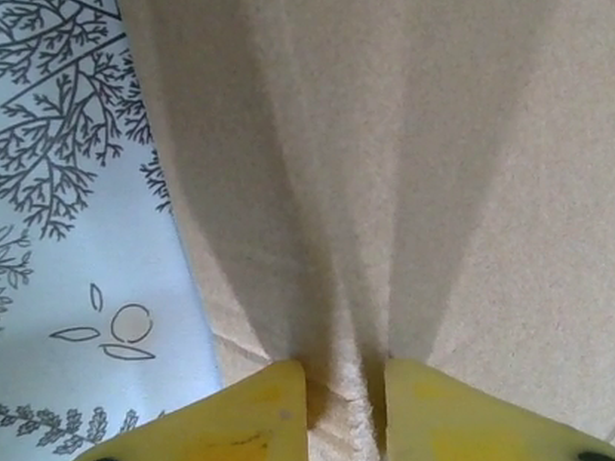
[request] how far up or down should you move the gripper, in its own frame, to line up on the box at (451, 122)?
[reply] up: 3.9 cm
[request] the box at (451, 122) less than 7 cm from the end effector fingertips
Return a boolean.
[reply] true
